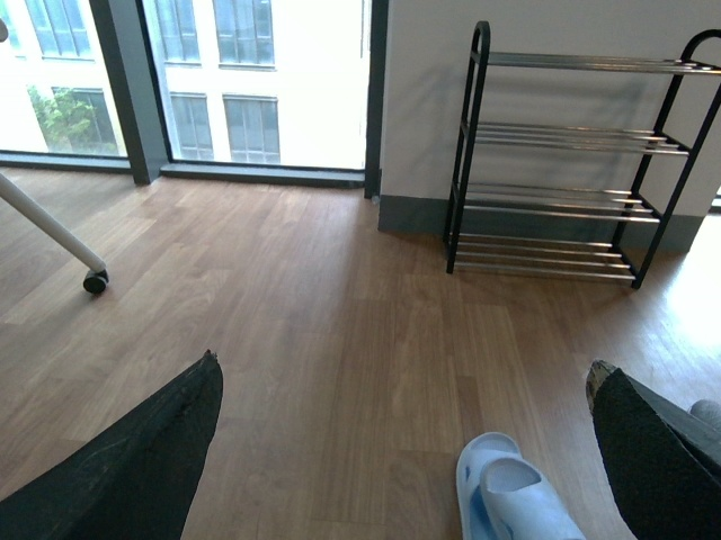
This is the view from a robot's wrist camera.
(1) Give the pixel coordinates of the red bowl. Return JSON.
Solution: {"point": null}
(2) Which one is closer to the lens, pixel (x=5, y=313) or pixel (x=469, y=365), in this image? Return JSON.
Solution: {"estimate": "pixel (x=469, y=365)"}
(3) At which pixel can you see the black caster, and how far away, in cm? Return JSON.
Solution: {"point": [96, 281], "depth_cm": 104}
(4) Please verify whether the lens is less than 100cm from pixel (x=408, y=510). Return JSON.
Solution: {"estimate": true}
